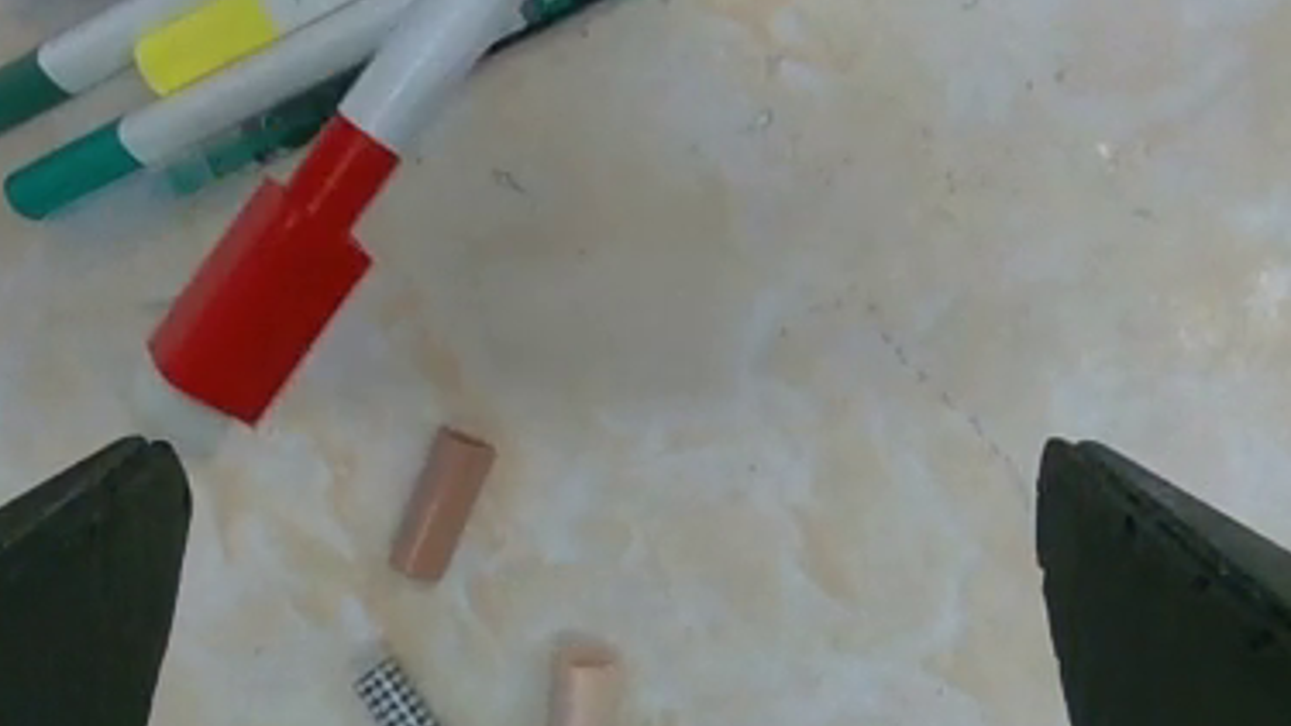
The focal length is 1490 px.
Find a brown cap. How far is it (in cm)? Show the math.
Position in the image: (456, 469)
Opposite edges: (408, 577), (471, 435)
Apparent size = √((471 - 408)² + (577 - 435)²) = 155 px
Actual size ≈ 3.2 cm
Depth = focal length · actual size / apparent size = 1490 · 3.2 / 155 = 30.8 cm
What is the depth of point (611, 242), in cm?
30.3
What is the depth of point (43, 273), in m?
0.327
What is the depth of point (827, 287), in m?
0.294
